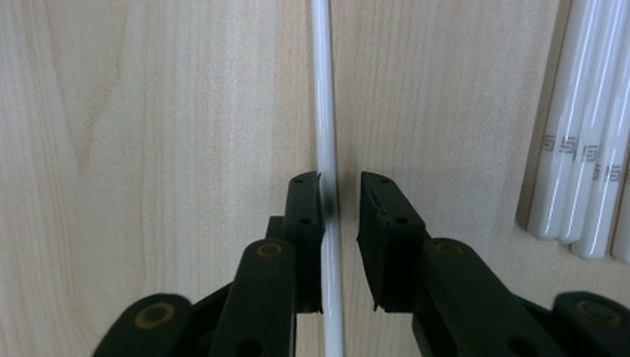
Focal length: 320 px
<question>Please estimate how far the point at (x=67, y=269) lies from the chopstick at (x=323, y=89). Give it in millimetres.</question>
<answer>120 millimetres</answer>
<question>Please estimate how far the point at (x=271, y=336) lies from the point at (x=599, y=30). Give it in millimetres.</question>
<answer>122 millimetres</answer>
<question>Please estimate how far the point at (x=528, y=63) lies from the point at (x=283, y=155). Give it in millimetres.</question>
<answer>84 millimetres</answer>
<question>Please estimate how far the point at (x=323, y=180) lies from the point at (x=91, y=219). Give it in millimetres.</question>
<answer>88 millimetres</answer>
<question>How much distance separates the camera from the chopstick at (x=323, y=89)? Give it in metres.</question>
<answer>0.106 metres</answer>
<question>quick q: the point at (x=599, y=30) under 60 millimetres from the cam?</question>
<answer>No</answer>
